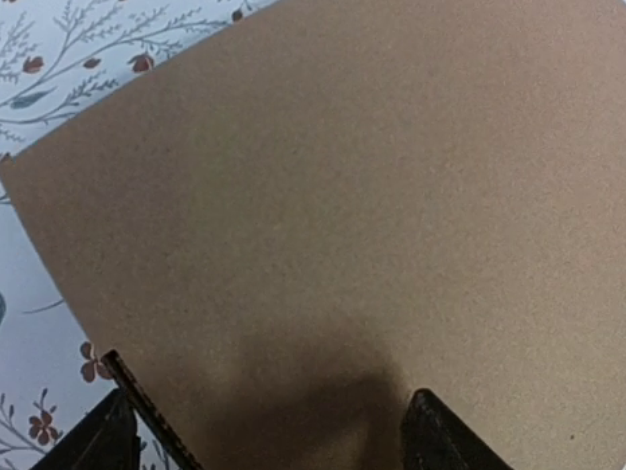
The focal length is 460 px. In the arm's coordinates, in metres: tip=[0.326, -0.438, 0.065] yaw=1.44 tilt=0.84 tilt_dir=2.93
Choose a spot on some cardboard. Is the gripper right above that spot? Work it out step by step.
Cardboard: pixel (422, 175)
Spot straight below the gripper: (271, 417)
Error right in the picture ≈ 0.041 m
Error up in the picture ≈ 0.060 m
Picture right, in the arm's axes = (cos(yaw), sin(yaw)) = (cos(1.44), sin(1.44)) = (0.130, 0.991)
Picture up, in the arm's axes = (-sin(yaw), cos(yaw)) = (-0.991, 0.130)
Move = error right × picture right + error up × picture up = 0.041 × (0.130, 0.991) + 0.060 × (-0.991, 0.130) = (-0.054, 0.048) m
Goal = tip + move = (0.326, -0.438) + (-0.054, 0.048) = (0.272, -0.390) m
Distance to move = √((-0.054)² + 0.048²) = 0.072 m
Lined up (within 0.02 m)? 0.072 ≥ 0.02, so no
